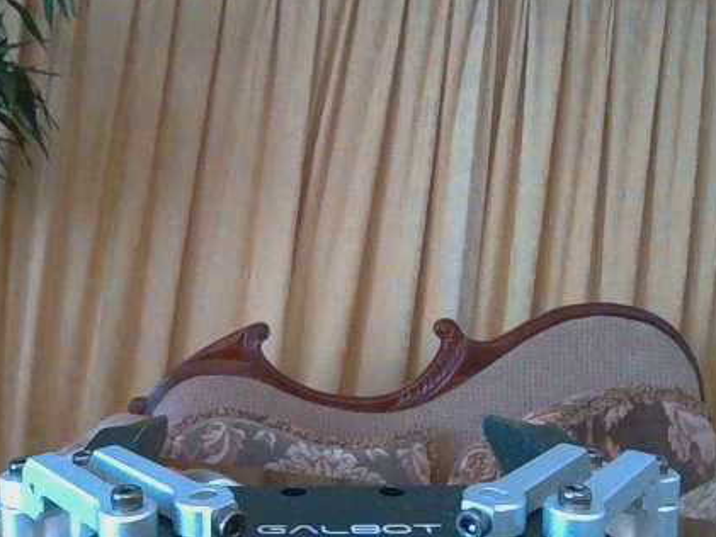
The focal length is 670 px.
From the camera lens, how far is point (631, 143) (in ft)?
8.936

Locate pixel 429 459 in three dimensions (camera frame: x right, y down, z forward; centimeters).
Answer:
(18.8, 51.2, 181.4)

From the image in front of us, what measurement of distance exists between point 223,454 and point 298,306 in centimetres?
95.4

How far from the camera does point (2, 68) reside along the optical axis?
1.756 meters

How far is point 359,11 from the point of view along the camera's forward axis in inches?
100.93

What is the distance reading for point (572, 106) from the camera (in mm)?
2695

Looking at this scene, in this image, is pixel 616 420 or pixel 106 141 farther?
pixel 106 141

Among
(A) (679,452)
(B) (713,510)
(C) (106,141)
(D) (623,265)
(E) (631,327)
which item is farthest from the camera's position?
(D) (623,265)

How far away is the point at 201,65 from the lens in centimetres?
246.9

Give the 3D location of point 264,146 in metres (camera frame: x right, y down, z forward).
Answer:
(-0.353, -0.456, 2.500)

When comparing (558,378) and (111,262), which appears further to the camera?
(111,262)

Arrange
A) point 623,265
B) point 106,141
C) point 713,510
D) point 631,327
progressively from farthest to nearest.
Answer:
point 623,265
point 106,141
point 631,327
point 713,510

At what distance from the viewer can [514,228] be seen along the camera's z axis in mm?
2640

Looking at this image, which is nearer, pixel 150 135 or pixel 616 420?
pixel 616 420

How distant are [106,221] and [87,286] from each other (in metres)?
0.250

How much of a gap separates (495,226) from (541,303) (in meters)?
0.342

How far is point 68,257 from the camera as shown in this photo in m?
2.384

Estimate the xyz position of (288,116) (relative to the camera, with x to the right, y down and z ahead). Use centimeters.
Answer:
(-26.3, -56.9, 249.8)

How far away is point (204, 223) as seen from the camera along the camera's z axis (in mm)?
2470

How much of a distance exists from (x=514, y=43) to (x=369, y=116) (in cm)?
64.2

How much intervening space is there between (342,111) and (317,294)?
0.703 m

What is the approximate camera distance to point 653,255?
2715 millimetres

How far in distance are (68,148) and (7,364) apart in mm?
824
